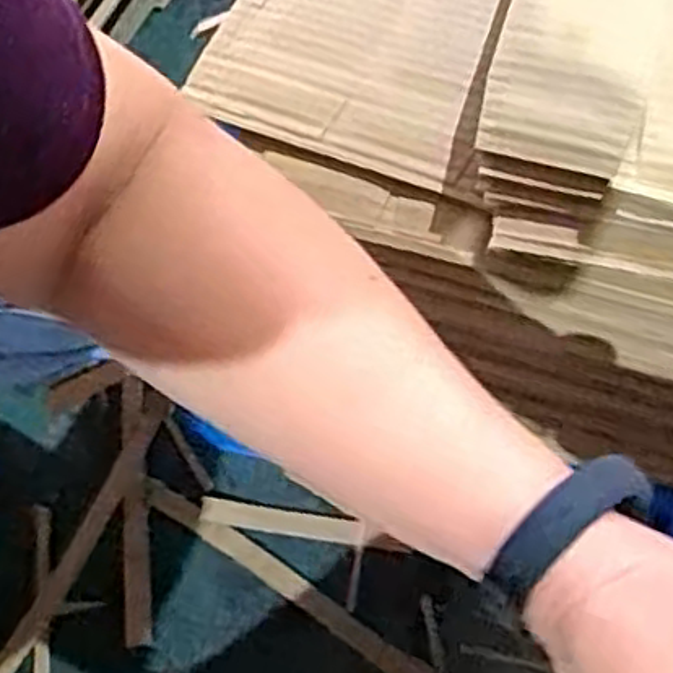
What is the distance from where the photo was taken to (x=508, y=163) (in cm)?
43.3

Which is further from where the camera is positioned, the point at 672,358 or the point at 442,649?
the point at 442,649

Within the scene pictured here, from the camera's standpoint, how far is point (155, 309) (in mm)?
297

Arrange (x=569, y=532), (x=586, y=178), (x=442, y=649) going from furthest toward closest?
(x=442, y=649)
(x=586, y=178)
(x=569, y=532)

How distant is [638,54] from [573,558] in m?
0.294

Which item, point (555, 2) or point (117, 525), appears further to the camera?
point (117, 525)

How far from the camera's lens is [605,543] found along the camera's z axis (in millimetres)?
242

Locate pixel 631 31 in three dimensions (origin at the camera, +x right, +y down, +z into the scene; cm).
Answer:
(14.6, -15.1, 45.3)

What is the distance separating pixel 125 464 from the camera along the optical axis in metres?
0.685

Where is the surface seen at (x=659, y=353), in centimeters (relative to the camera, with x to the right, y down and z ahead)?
(15.3, 0.8, 43.9)

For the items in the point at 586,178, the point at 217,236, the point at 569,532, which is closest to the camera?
the point at 569,532

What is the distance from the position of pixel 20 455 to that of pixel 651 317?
0.467 m

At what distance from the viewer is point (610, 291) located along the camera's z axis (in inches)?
17.10

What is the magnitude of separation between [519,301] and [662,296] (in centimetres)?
6.6

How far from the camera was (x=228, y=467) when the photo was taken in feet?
2.238

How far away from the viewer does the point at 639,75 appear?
1.438 ft

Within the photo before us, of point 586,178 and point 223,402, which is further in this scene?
point 586,178

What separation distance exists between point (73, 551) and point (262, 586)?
137mm

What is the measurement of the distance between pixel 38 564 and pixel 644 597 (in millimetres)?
529

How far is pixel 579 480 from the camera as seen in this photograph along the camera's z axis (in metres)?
0.260

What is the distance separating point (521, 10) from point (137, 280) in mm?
271

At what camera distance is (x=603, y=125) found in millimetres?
429

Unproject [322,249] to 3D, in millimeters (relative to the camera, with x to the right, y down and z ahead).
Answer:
(-5, -28, 304)
